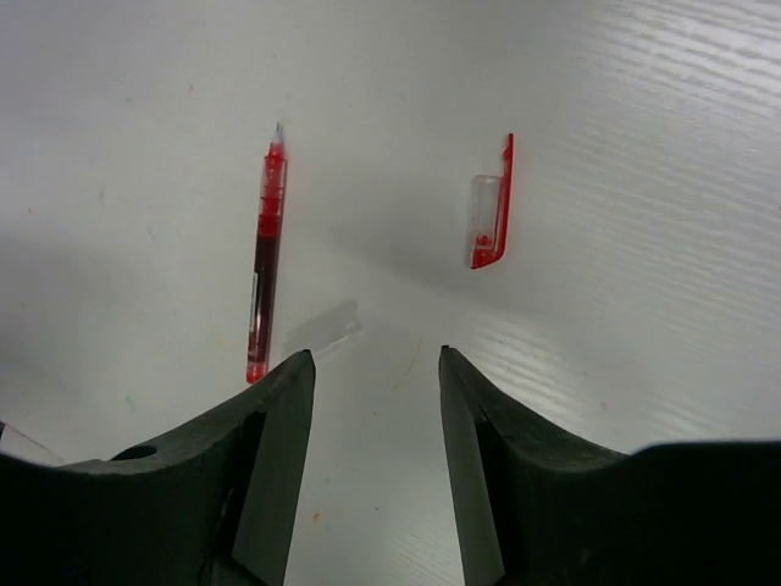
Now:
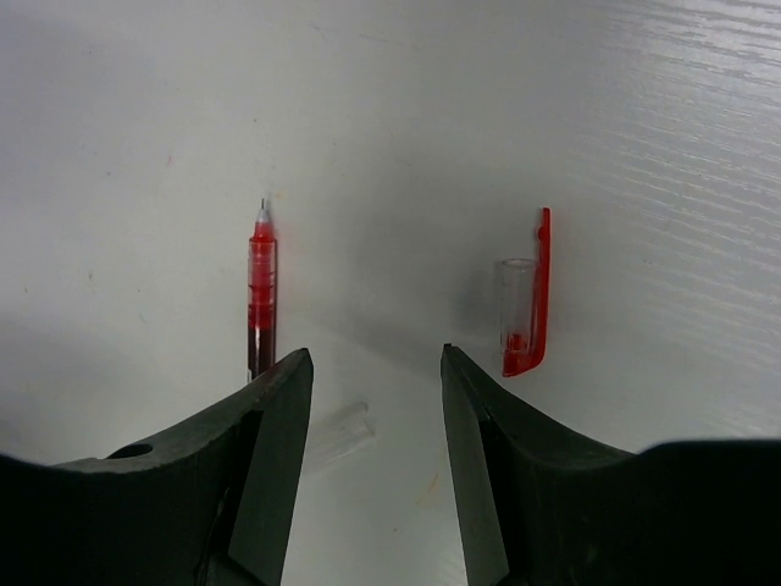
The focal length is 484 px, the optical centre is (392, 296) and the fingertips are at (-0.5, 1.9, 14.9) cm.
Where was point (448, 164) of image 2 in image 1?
[437, 99]
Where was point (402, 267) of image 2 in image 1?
[394, 184]
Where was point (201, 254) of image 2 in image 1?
[216, 172]
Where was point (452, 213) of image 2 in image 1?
[438, 138]
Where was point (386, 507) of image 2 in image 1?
[369, 392]
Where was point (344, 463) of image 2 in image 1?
[335, 354]
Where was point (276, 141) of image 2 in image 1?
[291, 75]
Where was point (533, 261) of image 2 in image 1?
[499, 177]
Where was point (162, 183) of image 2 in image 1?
[182, 109]
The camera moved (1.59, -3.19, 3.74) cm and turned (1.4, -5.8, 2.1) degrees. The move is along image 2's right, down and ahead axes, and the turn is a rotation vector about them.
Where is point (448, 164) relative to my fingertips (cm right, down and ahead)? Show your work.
In image 1: (437, 99)
Lens distortion: small
With the camera's turn undone = (437, 99) rotated by (-1.4, 5.8, -2.1) degrees = (479, 108)
Disparity in y = 108 - 164 = -56 px
Pixels from centre = 108 - 296 = -188 px
Depth = (focal length * move down - pixels from centre * move ahead) / disparity = (484 * (-3.19) - (-188) * 3.74) / (-56) = (-1543.96 - (-703.12)) / (-56) = -840.84 / (-56) = 15.0 cm
Right of the camera = (x - centre x) * depth / focal length = (448 - 392) * 15.0 / 484 = 1.7 cm
Down from the camera = (y - centre y) * depth / focal length = (164 - 296) * 15.0 / 484 = -4.1 cm
Offset = (right, down, depth) - fingertips = (1.7, -4.1, 15.0) - (-0.5, 1.9, 14.9) = (2.2, -6.0, 0.1) cm
If I closed now, would that point be between the fingertips? no
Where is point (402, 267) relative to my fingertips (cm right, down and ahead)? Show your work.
In image 1: (394, 184)
Lens distortion: small
With the camera's turn undone = (394, 184) rotated by (-1.4, 5.8, -2.1) degrees = (439, 195)
Disparity in y = 195 - 267 = -72 px
Pixels from centre = 195 - 296 = -101 px
Depth = (focal length * move down - pixels from centre * move ahead) / disparity = (484 * (-3.19) - (-101) * 3.74) / (-72) = (-1543.96 - (-377.74)) / (-72) = -1166.22 / (-72) = 16.2 cm
Right of the camera = (x - centre x) * depth / focal length = (402 - 392) * 16.2 / 484 = 0.3 cm
Down from the camera = (y - centre y) * depth / focal length = (267 - 296) * 16.2 / 484 = -1.0 cm
Offset = (right, down, depth) - fingertips = (0.3, -1.0, 16.2) - (-0.5, 1.9, 14.9) = (0.8, -2.9, 1.3) cm
If I closed now, would that point be between the fingertips? no
